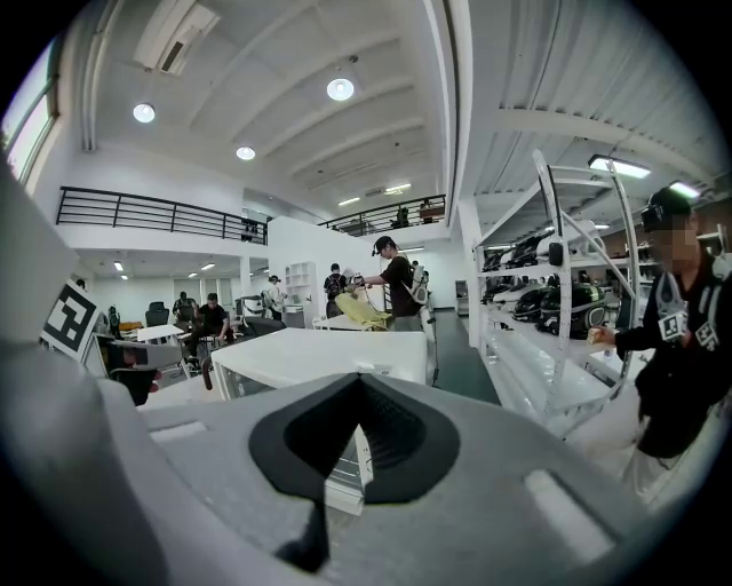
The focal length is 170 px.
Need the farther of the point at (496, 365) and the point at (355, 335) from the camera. point at (496, 365)
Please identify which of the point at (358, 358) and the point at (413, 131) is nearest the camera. point at (358, 358)
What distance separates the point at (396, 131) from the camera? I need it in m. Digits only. 3.9
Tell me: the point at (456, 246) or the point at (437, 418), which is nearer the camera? point at (437, 418)
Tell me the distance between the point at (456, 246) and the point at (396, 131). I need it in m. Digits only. 3.9
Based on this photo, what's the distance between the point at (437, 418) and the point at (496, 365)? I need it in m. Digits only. 2.5
